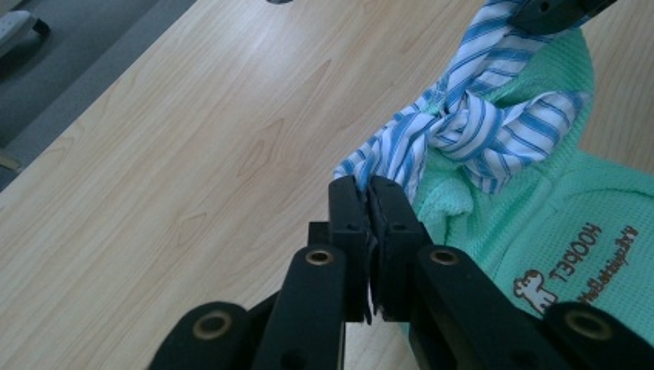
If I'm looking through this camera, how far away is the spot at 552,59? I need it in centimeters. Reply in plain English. Measured from the camera, the spot at 552,59 is 10.4 centimeters away.
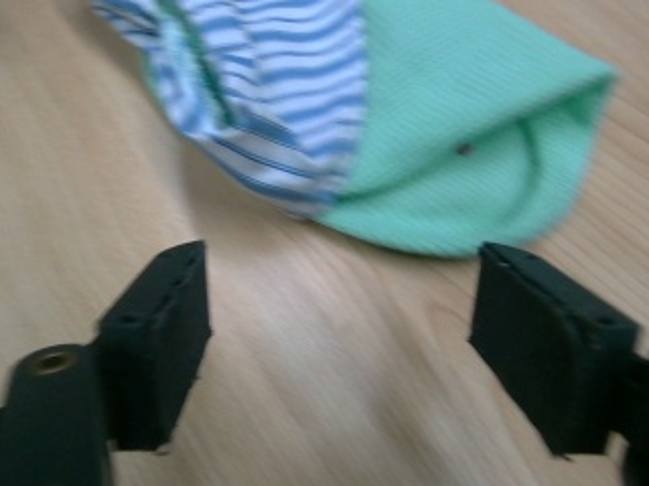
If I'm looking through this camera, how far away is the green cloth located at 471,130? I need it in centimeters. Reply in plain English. Measured from the camera, the green cloth located at 471,130 is 15.0 centimeters away.
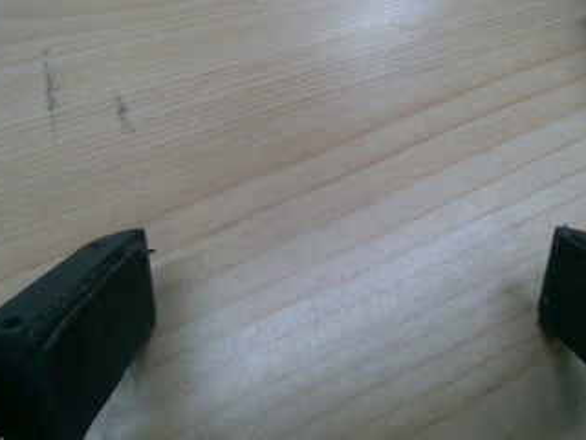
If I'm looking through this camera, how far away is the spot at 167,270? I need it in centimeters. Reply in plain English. Measured from the camera, the spot at 167,270 is 10.3 centimeters away.
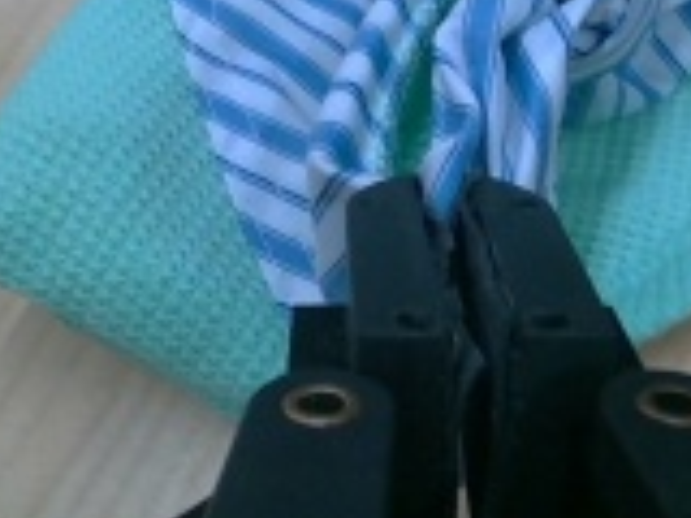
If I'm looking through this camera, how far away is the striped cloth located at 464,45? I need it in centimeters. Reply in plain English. Measured from the camera, the striped cloth located at 464,45 is 12.2 centimeters away.
